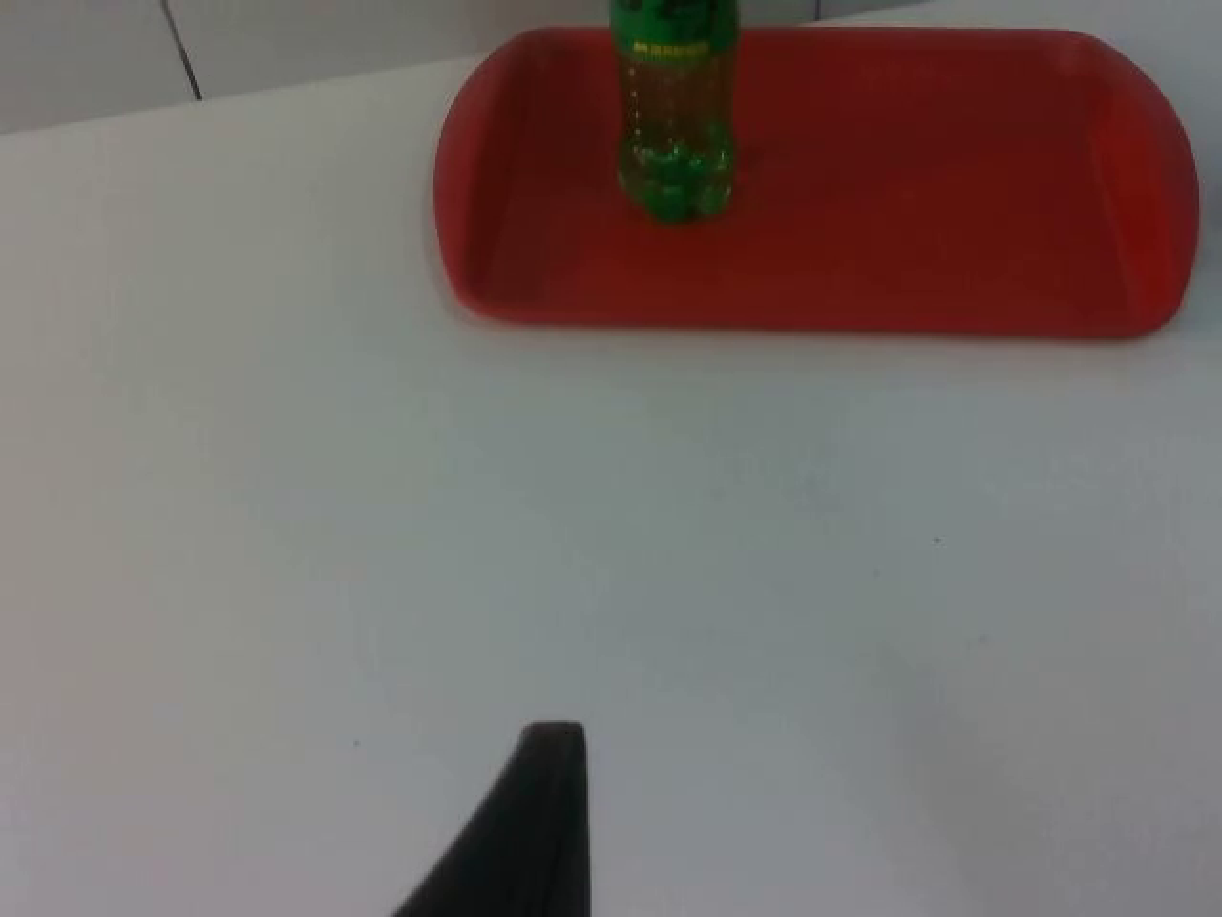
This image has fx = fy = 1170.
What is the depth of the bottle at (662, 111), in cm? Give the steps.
Actual span ~ 5.5 cm
Edge pixels: (623, 111), (732, 111)
Span in the image = 732 - 623 = 109 px
Depth = focal length * actual span / span in the image = 1170 * 5.5 / 109 = 59.0 cm
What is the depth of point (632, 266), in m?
0.598
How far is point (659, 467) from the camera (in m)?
0.519
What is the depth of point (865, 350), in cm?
56.0
